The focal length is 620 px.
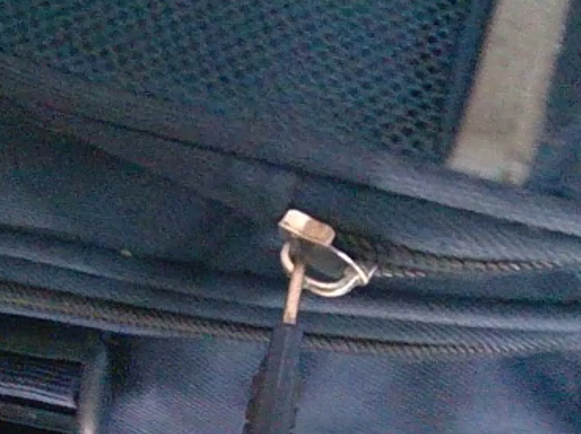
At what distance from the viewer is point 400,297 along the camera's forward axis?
11.0 cm

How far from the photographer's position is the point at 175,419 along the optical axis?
0.141 metres

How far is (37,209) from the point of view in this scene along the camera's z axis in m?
0.107

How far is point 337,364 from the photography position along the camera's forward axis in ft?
0.465
